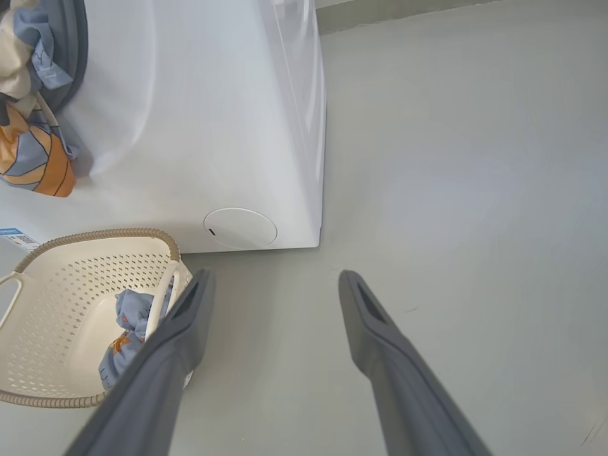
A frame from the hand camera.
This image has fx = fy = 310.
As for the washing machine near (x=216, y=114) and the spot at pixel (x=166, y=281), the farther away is the spot at pixel (x=166, y=281).
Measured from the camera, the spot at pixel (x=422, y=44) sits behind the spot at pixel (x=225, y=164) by 16.9 inches.
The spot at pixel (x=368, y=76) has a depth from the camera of 28.3 inches.
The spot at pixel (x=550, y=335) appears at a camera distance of 14.8 inches.
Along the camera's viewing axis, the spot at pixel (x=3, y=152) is 10.3 inches out.
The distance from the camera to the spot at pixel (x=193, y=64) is 9.5 inches.
